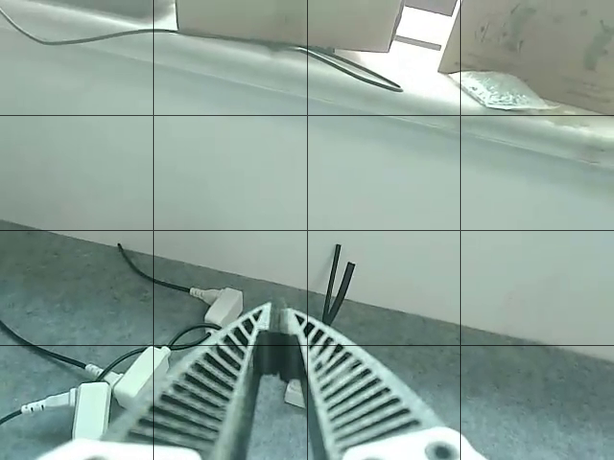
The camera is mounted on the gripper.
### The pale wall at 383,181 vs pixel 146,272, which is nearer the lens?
The pale wall at 383,181.

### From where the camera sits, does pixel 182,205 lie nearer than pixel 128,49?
Nope.

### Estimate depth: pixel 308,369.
About 0.101 meters.

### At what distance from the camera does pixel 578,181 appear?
About 0.397 meters.

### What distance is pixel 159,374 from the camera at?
About 0.386 meters.

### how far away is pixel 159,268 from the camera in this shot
About 0.514 meters.

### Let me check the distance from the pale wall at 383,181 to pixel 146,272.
About 0.293 meters.

